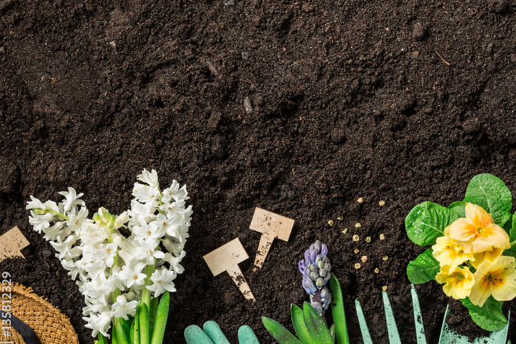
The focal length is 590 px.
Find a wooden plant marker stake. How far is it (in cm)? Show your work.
Position in the image: (269, 231)
Opposite edges: (254, 270), (275, 213)
Size in the image = √((275 − 254)² + (270 − 213)²) = 61 px
Real size ≈ 6.9 cm
Distance = focal length × real size ÷ size in the image = 590 × 6.9 ÷ 61 = 66.7 cm
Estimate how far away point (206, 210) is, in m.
0.67
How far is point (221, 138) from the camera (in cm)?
66.8
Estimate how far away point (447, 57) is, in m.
0.66
